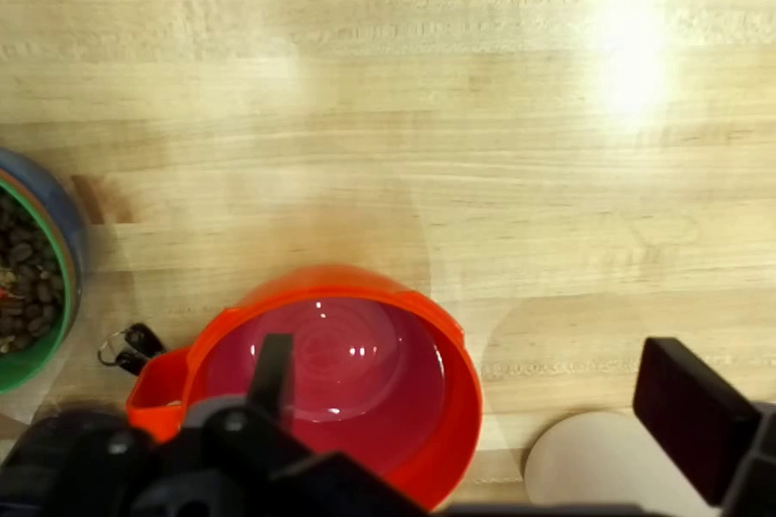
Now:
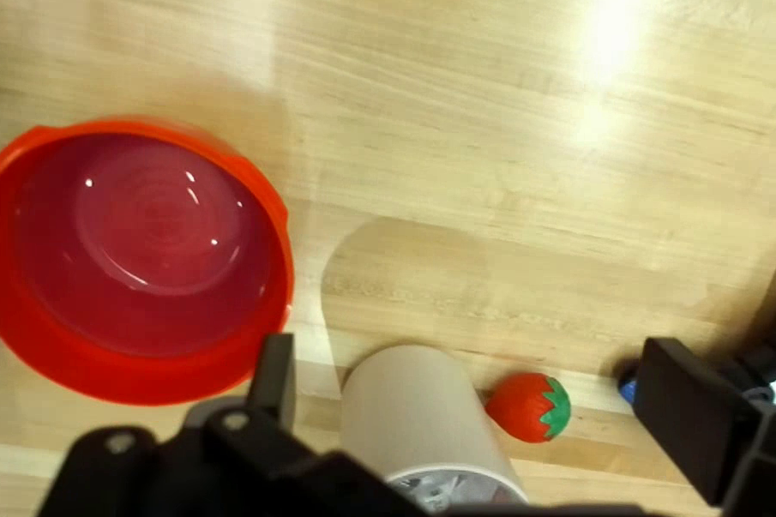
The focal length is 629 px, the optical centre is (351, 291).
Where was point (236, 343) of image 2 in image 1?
[424, 457]
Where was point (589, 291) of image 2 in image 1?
[753, 321]
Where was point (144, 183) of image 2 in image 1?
[302, 323]
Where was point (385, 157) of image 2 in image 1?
[520, 243]
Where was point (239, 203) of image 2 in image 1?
[392, 320]
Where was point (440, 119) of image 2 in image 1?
[567, 196]
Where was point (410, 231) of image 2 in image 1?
[557, 306]
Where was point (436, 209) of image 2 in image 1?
[579, 279]
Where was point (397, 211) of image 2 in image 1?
[541, 290]
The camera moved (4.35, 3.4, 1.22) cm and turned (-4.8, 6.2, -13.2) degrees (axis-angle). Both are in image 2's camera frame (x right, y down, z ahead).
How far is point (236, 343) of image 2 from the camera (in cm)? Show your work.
Same point in image 1: (424, 457)
Lens distortion: small
Corrected for the turn = (424, 457) rotated by (4.8, -6.2, 13.2) degrees = (323, 406)
Parallax in x = 323 − 236 = 87 px
Pixels from centre = 323 − 351 = -28 px
Depth = (focal length × move right − pixels from centre × move ahead) / parallax = (629 × 4.35 − (-28) × 1.22) / 87 = (2736.15 − (-34.16)) / 87 = 2770.31 / 87 = 31.8 cm
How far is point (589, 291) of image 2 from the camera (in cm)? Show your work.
Same point in image 1: (753, 321)
Lens distortion: small
Corrected for the turn = (753, 321) rotated by (4.8, -6.2, 13.2) degrees = (651, 346)
Parallax in x = 651 − 589 = 62 px
Pixels from centre = 651 − 351 = 300 px
Depth = (focal length × move right − pixels from centre × move ahead) / parallax = (629 × 4.35 − 300 × 1.22) / 62 = (2736.15 − 366) / 62 = 2370.15 / 62 = 38.2 cm
